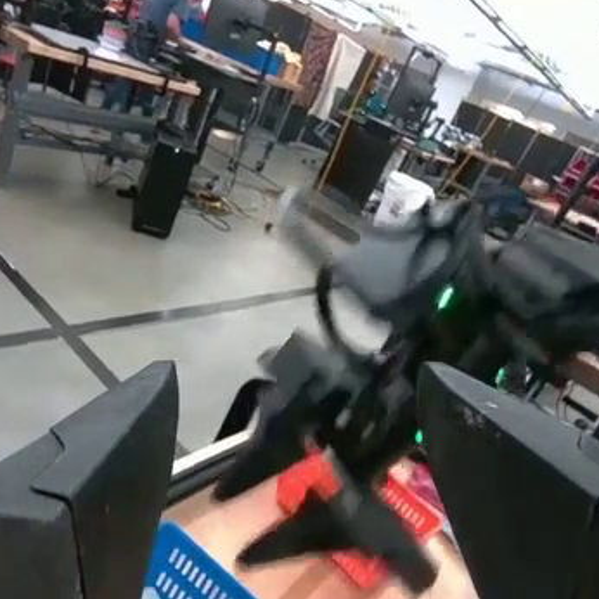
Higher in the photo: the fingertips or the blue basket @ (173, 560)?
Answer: The fingertips.
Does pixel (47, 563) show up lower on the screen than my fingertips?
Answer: Yes.
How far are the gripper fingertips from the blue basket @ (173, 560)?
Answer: About 38.4 cm.
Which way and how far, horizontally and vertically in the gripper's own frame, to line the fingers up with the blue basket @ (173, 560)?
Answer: 7.3 cm to the left, 28.9 cm down.
